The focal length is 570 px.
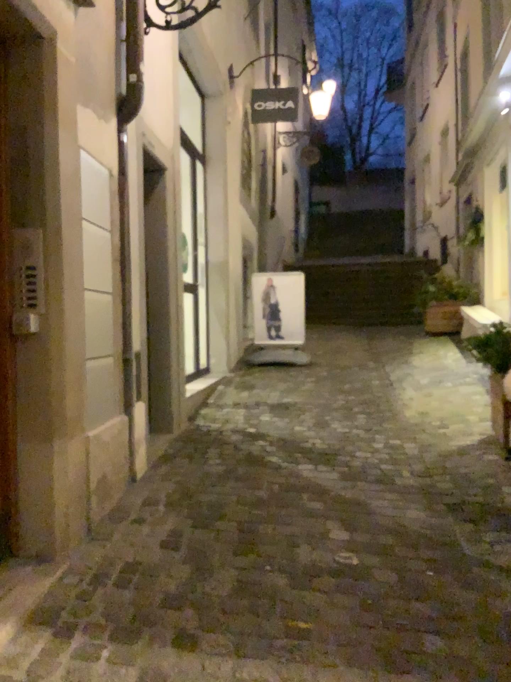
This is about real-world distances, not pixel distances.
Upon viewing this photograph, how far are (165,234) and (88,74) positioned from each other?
1.63 m

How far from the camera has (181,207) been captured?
4.74m

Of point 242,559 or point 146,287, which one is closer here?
point 242,559

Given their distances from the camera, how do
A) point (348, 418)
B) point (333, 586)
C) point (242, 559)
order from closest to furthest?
1. point (333, 586)
2. point (242, 559)
3. point (348, 418)

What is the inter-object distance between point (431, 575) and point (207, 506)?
1.12m

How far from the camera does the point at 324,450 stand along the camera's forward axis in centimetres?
379

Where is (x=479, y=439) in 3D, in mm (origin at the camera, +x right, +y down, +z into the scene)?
(1532, 723, 3898)

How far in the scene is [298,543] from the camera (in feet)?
8.23

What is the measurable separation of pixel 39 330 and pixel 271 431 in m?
2.25

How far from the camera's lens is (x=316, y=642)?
187 cm

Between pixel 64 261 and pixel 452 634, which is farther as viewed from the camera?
pixel 64 261

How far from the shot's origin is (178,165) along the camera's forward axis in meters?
4.70

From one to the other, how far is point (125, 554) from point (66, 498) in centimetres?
34

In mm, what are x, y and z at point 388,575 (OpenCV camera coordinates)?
(534, 961, 2273)

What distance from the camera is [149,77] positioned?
3418 millimetres

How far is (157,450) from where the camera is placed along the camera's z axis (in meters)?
3.71

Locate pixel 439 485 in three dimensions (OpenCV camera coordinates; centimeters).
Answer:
(103, 84, 318)

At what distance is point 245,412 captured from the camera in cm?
469

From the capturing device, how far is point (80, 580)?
2.19 m

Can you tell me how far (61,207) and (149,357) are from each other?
5.78 feet

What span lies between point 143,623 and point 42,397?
0.94m

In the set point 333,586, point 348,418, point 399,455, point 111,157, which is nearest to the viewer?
point 333,586

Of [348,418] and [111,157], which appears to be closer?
[111,157]
